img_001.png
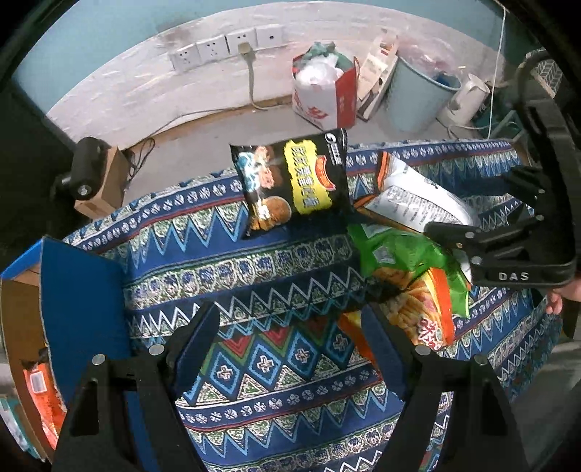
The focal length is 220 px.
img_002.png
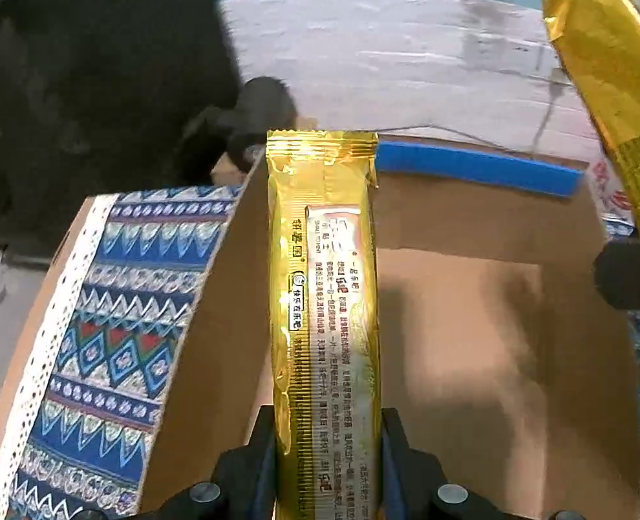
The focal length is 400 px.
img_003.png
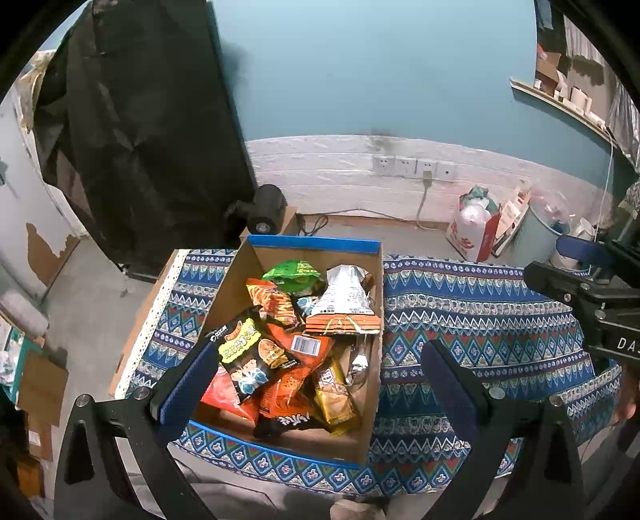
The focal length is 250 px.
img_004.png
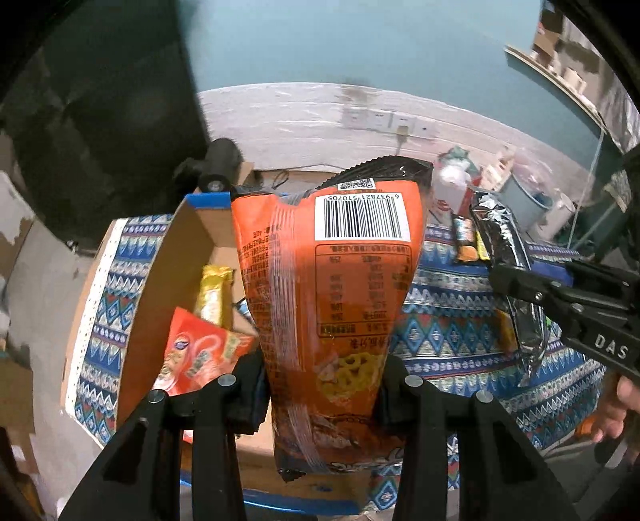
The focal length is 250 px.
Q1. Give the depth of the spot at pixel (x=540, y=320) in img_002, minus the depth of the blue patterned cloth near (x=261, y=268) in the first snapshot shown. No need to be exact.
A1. 8 centimeters.

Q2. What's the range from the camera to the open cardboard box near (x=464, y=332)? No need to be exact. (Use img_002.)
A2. Roughly 29 centimeters.

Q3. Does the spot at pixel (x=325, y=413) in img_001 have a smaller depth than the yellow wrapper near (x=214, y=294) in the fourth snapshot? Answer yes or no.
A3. Yes.

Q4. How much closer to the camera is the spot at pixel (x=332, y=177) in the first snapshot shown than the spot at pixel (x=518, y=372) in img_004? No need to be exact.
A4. 9 centimeters.

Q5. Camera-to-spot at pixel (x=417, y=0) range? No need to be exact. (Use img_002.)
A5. Roughly 65 centimeters.

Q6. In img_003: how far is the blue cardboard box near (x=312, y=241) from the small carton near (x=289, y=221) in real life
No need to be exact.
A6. Roughly 64 centimeters.

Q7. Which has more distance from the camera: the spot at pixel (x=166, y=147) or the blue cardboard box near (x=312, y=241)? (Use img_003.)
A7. The spot at pixel (x=166, y=147).

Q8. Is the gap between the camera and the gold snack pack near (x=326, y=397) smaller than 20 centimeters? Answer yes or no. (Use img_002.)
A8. Yes.

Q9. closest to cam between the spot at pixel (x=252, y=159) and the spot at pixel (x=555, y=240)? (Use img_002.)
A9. The spot at pixel (x=555, y=240).

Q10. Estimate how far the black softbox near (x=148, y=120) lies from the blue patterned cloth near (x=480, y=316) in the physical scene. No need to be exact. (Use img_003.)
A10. Roughly 84 centimeters.

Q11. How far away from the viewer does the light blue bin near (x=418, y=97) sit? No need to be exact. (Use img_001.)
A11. Roughly 50 centimeters.

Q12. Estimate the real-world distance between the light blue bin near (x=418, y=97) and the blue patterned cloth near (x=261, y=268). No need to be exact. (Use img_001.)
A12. Roughly 72 centimeters.

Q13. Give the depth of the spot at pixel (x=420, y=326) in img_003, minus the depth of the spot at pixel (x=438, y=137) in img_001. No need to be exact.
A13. -32 centimeters.

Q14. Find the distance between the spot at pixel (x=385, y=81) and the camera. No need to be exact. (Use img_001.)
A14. Roughly 52 centimeters.

